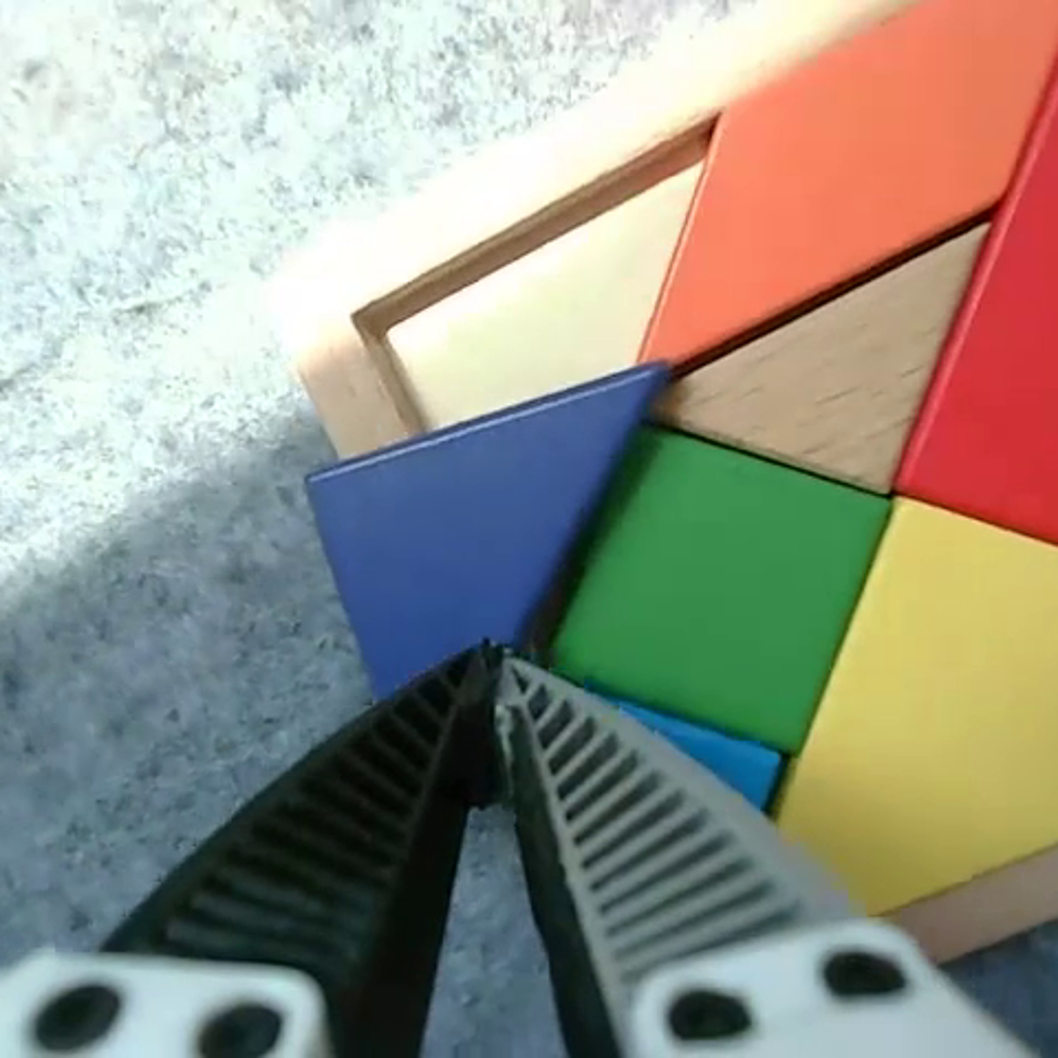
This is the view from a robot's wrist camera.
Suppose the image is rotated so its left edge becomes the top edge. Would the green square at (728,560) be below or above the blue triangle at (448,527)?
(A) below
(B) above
A
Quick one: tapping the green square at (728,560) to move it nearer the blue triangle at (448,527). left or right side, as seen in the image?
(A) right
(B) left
A
